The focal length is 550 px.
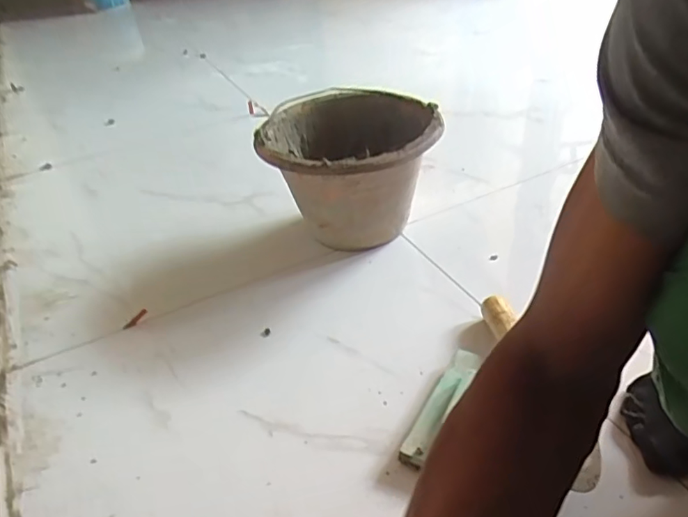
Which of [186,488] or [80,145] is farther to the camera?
[80,145]

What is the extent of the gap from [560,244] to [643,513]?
28.5 cm

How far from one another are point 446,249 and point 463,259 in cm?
3.5

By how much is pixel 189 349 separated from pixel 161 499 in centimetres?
20.0

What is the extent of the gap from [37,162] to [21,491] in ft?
2.797

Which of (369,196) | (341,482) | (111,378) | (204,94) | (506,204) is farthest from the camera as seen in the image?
(204,94)

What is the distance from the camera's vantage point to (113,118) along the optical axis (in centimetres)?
134.4

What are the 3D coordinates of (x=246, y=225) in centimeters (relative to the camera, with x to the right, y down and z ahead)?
(-16.5, -5.4, 96.0)

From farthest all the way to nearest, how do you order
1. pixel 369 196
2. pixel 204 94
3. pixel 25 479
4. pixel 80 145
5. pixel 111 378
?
1. pixel 204 94
2. pixel 80 145
3. pixel 369 196
4. pixel 111 378
5. pixel 25 479

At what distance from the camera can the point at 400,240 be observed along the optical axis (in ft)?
2.675

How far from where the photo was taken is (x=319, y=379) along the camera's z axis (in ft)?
2.031

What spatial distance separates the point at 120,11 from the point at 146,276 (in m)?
2.077

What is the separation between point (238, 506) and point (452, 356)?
278mm

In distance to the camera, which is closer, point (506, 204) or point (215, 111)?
point (506, 204)

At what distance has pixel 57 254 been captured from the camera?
2.936 feet

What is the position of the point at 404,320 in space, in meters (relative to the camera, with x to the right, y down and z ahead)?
(0.077, 0.079, 0.684)

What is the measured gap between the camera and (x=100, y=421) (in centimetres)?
60.8

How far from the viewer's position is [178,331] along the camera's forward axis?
70.4 centimetres

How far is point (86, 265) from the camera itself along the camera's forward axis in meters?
0.861

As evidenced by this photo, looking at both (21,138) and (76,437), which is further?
(21,138)

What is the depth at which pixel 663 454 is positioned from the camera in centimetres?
48.1

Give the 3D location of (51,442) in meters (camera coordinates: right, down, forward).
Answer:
(-0.309, 0.197, 0.591)

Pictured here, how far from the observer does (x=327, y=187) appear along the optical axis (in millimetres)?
709
